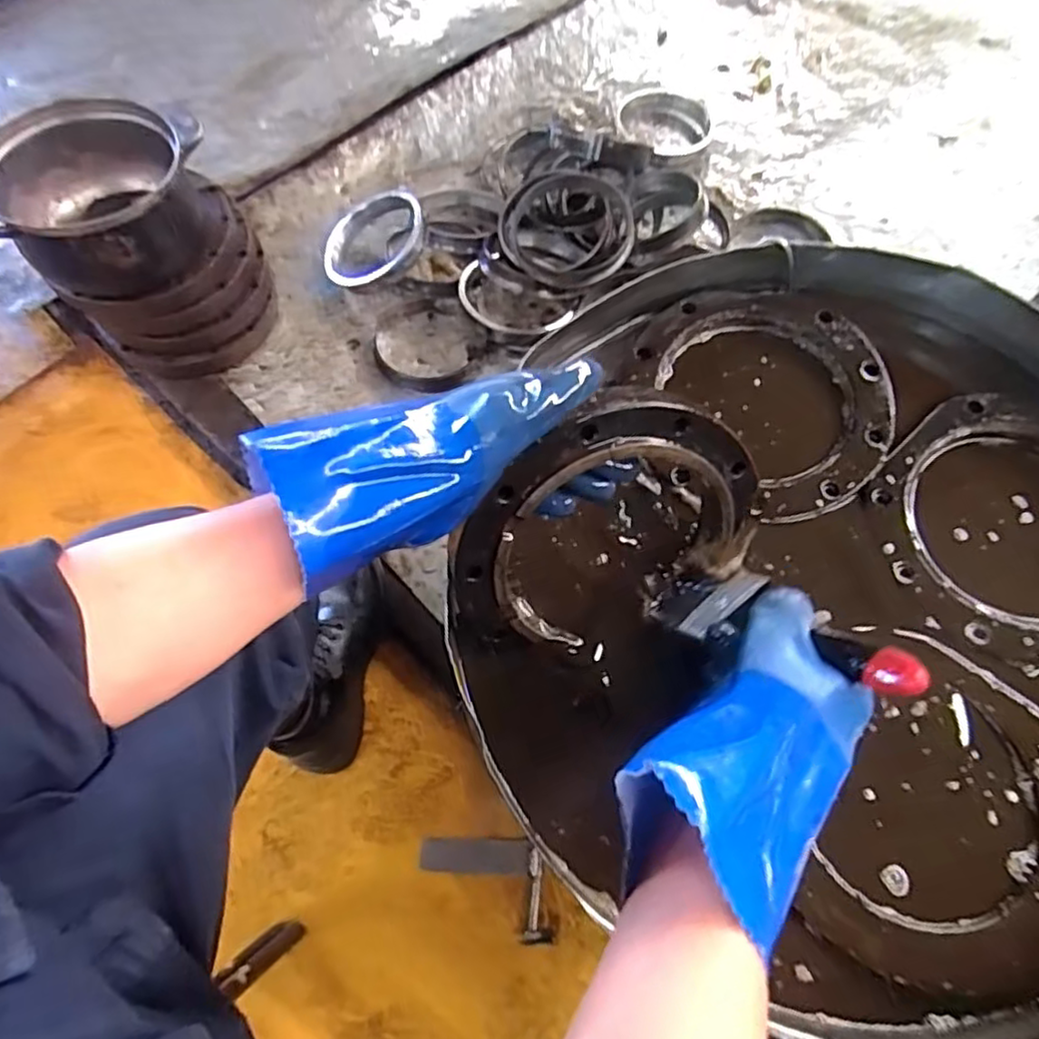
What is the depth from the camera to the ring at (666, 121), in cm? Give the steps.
Edges: (615, 123), (710, 123)
Physical size across the view ≈ 16.9 cm
Size in pixels = 710 − 615 = 95 px
Focal length ≈ 680 px
Depth = focal length × physical size ÷ size in pixels = 680 × 16.9 ÷ 95 = 121.0 cm
